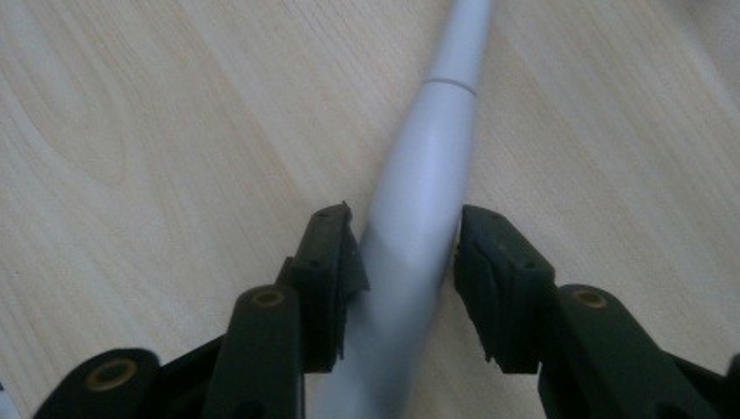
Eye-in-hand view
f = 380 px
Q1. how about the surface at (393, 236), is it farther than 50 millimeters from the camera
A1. Yes

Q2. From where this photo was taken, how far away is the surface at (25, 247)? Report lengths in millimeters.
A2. Around 123 millimeters.

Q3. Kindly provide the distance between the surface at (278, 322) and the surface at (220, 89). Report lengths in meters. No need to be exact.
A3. I'd say 0.09 meters.

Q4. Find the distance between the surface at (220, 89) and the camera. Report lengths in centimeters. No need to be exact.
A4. Approximately 13 centimeters.

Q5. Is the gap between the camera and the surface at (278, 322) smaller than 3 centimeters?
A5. No

